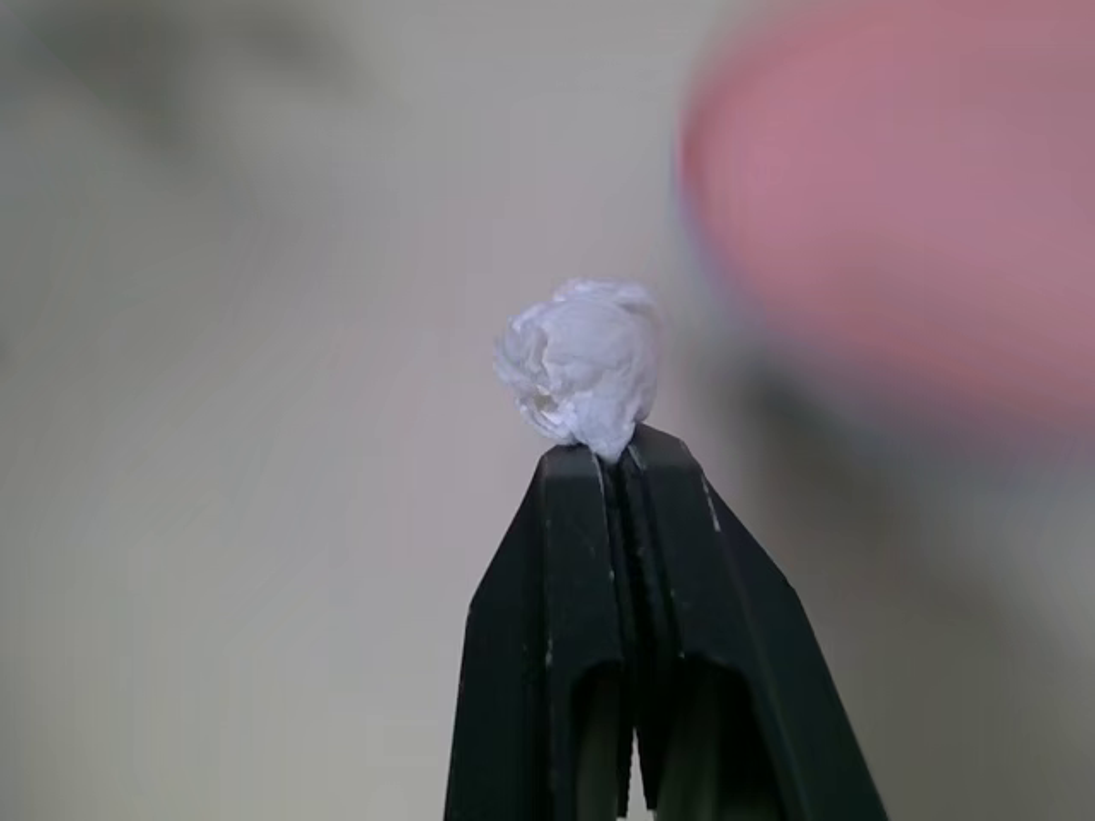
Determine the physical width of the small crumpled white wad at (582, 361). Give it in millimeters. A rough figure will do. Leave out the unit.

23

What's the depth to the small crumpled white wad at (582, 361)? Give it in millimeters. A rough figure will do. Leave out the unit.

92

